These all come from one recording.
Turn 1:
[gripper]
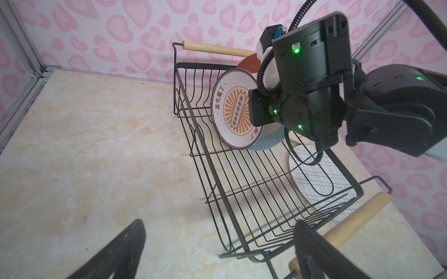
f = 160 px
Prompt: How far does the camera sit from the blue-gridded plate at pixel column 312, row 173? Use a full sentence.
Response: The distance between the lens and the blue-gridded plate at pixel column 312, row 173 is 0.531 metres.

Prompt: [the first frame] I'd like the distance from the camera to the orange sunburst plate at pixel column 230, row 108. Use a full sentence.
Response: Seen from the camera, the orange sunburst plate at pixel column 230, row 108 lies at a depth of 0.448 metres.

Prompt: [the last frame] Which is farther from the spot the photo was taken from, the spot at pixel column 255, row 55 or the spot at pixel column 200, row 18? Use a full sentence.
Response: Of the spot at pixel column 255, row 55 and the spot at pixel column 200, row 18, the more remote from the camera is the spot at pixel column 200, row 18.

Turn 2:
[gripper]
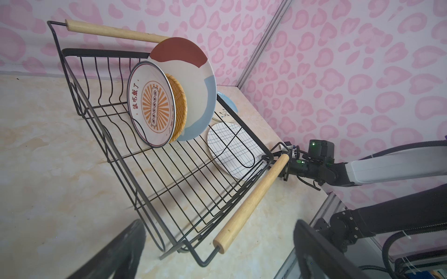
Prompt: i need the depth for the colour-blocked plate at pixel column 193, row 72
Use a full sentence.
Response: As far as I can tell, the colour-blocked plate at pixel column 193, row 72 is 0.396 metres from the camera.

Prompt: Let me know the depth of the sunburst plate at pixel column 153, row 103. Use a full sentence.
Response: Seen from the camera, the sunburst plate at pixel column 153, row 103 lies at a depth of 0.409 metres.

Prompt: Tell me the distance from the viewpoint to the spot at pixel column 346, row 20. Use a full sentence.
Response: The estimated depth of the spot at pixel column 346, row 20 from the camera is 0.608 metres.

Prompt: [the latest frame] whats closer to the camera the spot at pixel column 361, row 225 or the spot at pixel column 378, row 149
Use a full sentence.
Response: Looking at the spot at pixel column 361, row 225 and the spot at pixel column 378, row 149, what sits nearer the lens is the spot at pixel column 361, row 225.

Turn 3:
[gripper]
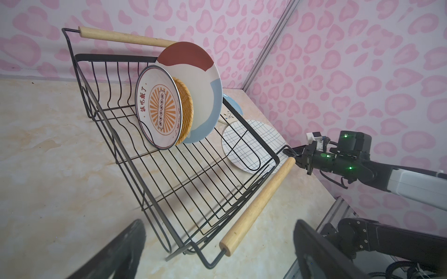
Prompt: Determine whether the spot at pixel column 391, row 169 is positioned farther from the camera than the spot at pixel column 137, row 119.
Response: No.

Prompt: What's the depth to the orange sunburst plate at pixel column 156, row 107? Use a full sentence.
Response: The orange sunburst plate at pixel column 156, row 107 sits 0.424 metres from the camera.

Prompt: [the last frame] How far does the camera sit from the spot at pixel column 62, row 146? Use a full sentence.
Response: The distance from the camera to the spot at pixel column 62, row 146 is 0.352 metres.

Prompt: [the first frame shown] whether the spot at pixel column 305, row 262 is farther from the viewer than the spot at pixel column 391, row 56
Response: No.

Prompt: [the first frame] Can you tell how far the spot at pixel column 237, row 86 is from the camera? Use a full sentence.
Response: The camera's distance to the spot at pixel column 237, row 86 comes out to 0.413 metres.

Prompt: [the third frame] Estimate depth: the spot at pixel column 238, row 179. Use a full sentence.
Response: The camera sees the spot at pixel column 238, row 179 at a depth of 0.500 metres.

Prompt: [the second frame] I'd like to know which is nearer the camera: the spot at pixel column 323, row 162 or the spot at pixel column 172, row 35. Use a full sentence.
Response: Out of the spot at pixel column 323, row 162 and the spot at pixel column 172, row 35, closest to the camera is the spot at pixel column 323, row 162.

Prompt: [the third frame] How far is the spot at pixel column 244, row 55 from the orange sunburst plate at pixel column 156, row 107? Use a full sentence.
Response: The 3D distance between the spot at pixel column 244, row 55 and the orange sunburst plate at pixel column 156, row 107 comes to 0.599 metres.

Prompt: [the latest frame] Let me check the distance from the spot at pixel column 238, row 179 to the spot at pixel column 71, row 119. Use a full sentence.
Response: distance from the spot at pixel column 238, row 179 to the spot at pixel column 71, row 119 is roughly 0.482 metres

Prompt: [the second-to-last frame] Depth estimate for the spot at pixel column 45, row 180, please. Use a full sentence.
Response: The estimated depth of the spot at pixel column 45, row 180 from the camera is 0.300 metres.

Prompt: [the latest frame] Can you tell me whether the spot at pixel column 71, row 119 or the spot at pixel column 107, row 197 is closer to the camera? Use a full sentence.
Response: In the depth comparison of the spot at pixel column 71, row 119 and the spot at pixel column 107, row 197, the closer one is the spot at pixel column 107, row 197.

